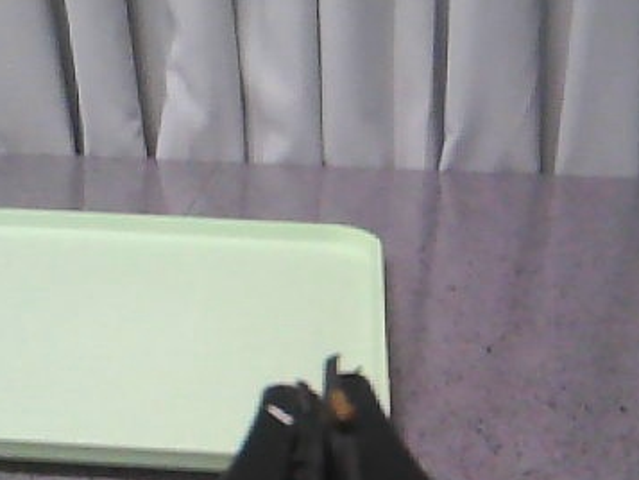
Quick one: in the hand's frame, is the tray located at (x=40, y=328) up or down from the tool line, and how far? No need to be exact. Move 0.13m down.
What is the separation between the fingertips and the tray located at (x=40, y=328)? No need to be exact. Estimated at 0.33m.
